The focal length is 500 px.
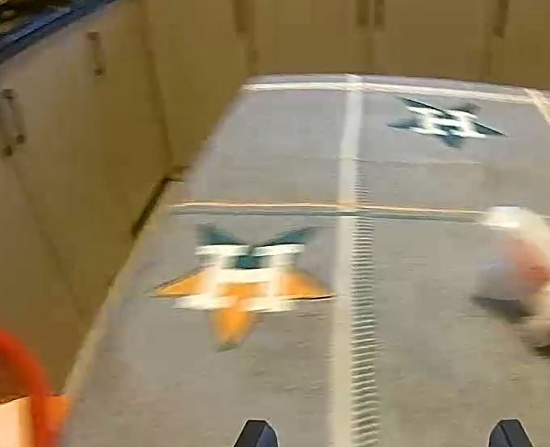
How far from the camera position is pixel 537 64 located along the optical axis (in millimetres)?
1353

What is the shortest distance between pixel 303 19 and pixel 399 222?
1.278 meters

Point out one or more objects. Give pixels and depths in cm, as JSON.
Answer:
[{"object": "cabinets", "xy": [10, 186], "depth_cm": 95.5}, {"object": "grey patterned rug", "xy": [429, 378], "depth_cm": 22.0}]

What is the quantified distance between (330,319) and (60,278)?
106.0 centimetres

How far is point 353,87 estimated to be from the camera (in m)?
0.535

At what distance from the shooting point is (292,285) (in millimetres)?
284

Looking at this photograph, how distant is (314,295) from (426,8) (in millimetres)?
1340

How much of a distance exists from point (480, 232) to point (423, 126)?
170 millimetres

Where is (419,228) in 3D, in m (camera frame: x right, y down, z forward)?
(0.095, 0.003, 0.318)

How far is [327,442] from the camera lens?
0.199 meters

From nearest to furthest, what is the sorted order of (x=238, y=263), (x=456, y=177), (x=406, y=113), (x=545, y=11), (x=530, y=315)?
(x=530, y=315) → (x=238, y=263) → (x=456, y=177) → (x=406, y=113) → (x=545, y=11)

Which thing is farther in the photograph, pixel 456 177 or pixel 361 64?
pixel 361 64

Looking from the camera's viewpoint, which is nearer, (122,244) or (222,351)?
(222,351)

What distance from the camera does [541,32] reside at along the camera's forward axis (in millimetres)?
1296

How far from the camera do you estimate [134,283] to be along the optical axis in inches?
11.66

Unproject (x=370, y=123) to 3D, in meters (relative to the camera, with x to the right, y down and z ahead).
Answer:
(0.087, -0.095, 0.455)

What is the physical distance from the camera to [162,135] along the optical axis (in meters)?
1.739

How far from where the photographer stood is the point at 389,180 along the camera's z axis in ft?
1.218
